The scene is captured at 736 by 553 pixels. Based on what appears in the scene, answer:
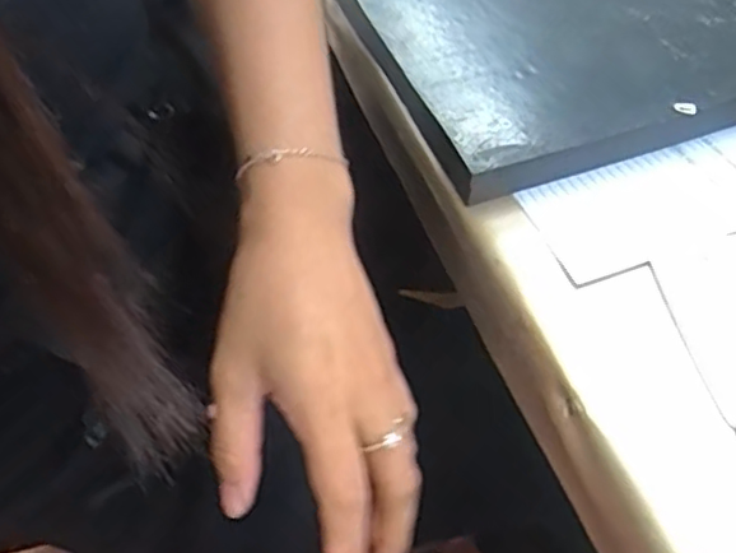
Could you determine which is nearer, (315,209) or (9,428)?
(315,209)

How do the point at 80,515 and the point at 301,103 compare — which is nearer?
the point at 301,103

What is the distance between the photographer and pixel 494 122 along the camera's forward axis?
0.392m

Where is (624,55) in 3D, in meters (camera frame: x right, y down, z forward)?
(0.157, -0.135, 0.433)

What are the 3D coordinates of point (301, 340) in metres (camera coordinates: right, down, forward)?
(-0.025, 0.025, 0.306)

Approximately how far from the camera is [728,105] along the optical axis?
0.391m

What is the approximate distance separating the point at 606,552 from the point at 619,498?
0.109 feet

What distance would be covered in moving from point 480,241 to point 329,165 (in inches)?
3.44

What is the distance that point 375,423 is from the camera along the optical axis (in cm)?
31.4

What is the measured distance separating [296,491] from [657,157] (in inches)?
10.25

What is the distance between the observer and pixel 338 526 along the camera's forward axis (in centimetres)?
29.6

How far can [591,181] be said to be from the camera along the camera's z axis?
0.392 metres

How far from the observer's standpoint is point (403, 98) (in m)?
0.443

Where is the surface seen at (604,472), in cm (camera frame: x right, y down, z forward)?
(9.2, 7.6, 29.2)

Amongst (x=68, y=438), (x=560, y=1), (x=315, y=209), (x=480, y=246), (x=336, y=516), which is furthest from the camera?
(x=560, y=1)

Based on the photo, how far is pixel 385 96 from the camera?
1.531 feet

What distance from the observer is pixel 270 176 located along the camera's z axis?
12.85 inches

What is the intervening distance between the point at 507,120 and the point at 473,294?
0.097 m

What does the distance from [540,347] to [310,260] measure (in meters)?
0.106

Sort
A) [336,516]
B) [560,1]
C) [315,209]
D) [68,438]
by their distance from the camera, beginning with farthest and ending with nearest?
1. [560,1]
2. [68,438]
3. [315,209]
4. [336,516]

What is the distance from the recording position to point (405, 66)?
43.3 centimetres

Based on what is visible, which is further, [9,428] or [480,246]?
[9,428]

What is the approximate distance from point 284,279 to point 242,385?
4.5 cm
